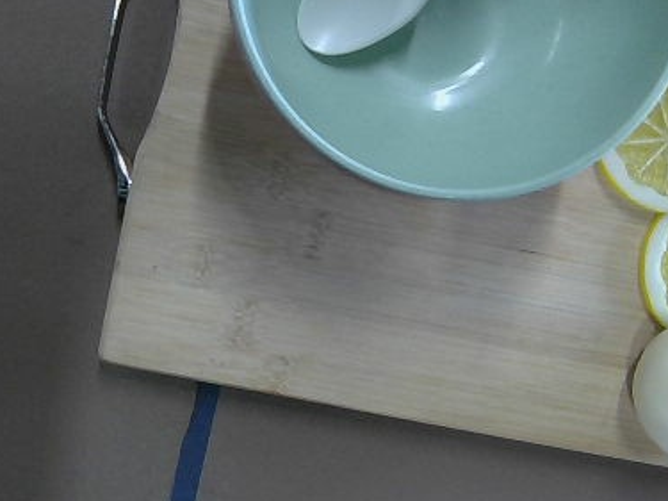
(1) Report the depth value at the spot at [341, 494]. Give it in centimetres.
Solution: Approximately 32.9 cm
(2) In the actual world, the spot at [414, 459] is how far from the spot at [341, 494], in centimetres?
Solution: Approximately 3.2 cm
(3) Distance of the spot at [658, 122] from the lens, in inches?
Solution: Approximately 12.9 in
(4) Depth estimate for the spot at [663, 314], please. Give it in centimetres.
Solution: Approximately 33.2 cm
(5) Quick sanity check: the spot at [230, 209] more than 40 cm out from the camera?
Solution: No
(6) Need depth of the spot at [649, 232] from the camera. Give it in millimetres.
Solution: Approximately 332 mm
